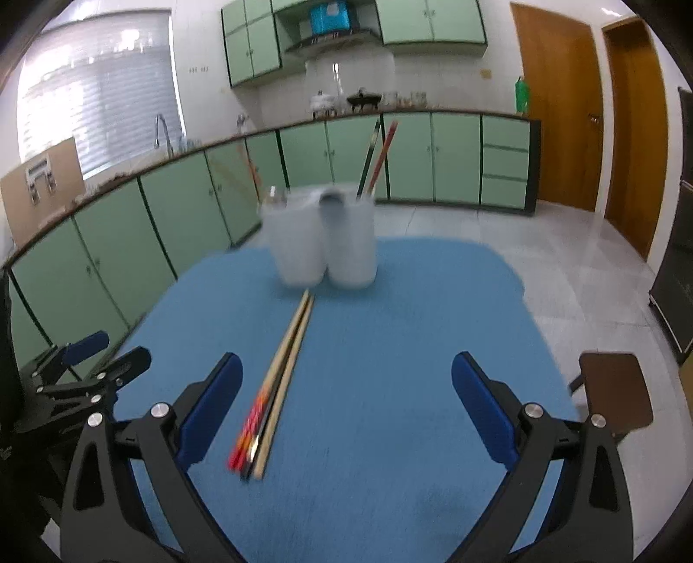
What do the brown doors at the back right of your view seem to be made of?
wood
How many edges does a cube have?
twelve edges
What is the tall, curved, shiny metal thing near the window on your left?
a kitchen tap
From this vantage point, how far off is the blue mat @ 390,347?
0.268 metres.
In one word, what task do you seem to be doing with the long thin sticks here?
sorting
